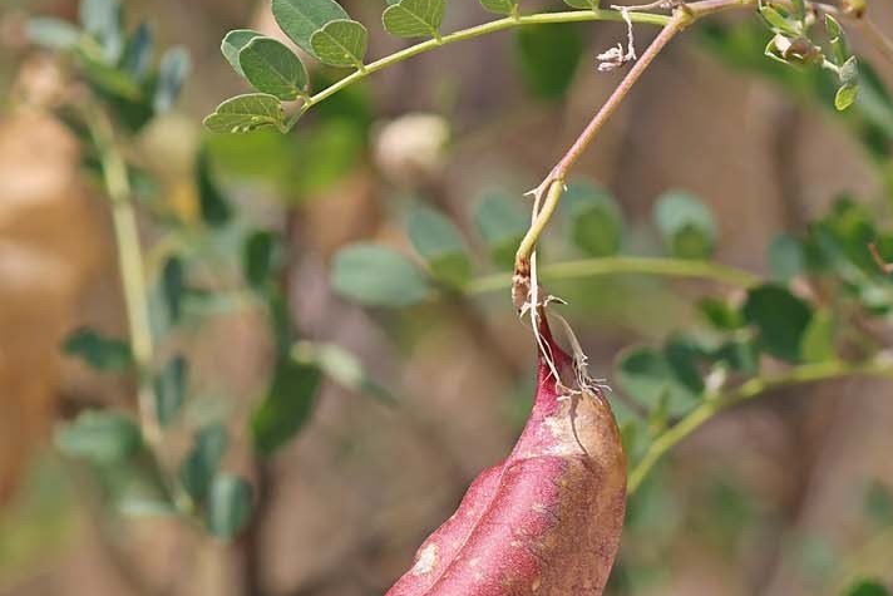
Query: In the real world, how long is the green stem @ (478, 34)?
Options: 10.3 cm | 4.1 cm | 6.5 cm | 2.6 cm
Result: 4.1 cm
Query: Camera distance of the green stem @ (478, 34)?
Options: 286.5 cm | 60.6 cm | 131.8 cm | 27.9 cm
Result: 27.9 cm
